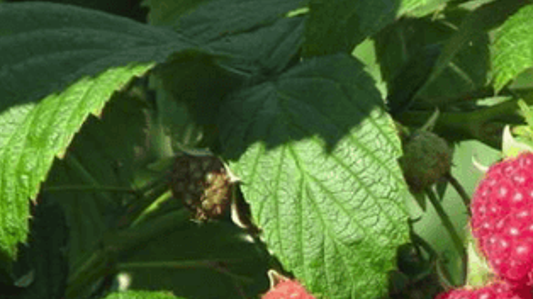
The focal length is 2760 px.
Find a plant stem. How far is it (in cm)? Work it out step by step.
Pixel: (448, 228)
Edges: (430, 191), (465, 272)
Size in pixels = √((465 - 430)² + (272 - 191)²) = 88 px
Actual size ≈ 1.6 cm
Distance = focal length × actual size / size in pixels = 2760 × 1.6 / 88 = 50.2 cm
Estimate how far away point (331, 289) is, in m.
0.479
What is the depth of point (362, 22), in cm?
49.9
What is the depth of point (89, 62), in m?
0.497
